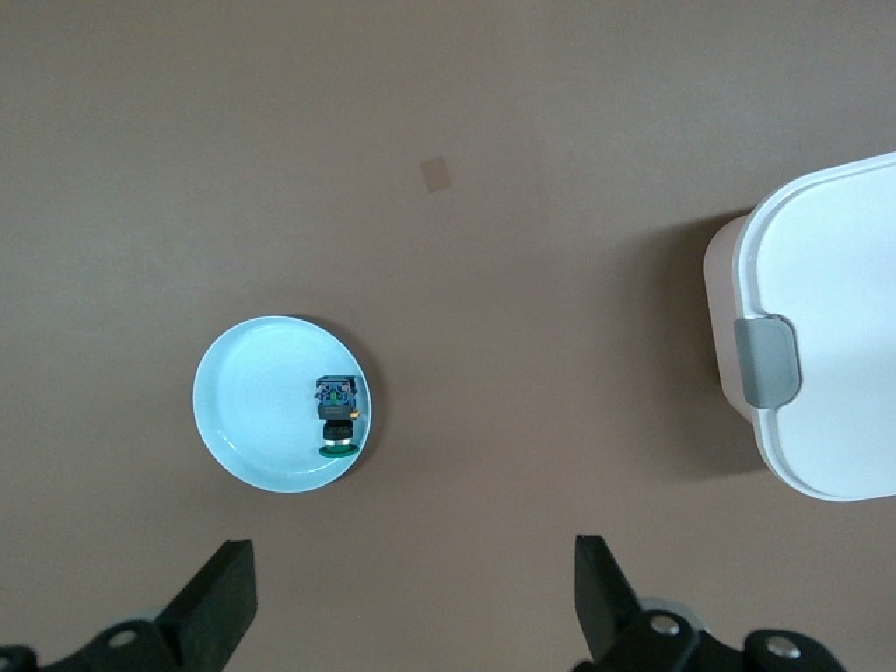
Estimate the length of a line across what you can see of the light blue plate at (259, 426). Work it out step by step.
True size ≈ 18.2 cm
Opposite edges: (282, 317), (282, 492)
Size in the image = 492 - 317 = 175 px
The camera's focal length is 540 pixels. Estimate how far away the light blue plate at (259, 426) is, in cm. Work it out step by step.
Depth = focal length · true size / size in the image = 540 · 18.2 / 175 = 56.2 cm
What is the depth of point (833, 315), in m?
0.362
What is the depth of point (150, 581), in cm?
60.9
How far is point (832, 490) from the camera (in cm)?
38.3
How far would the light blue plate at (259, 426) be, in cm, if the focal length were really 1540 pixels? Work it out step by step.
Depth = focal length · true size / size in the image = 1540 · 18.2 / 175 = 160.2 cm
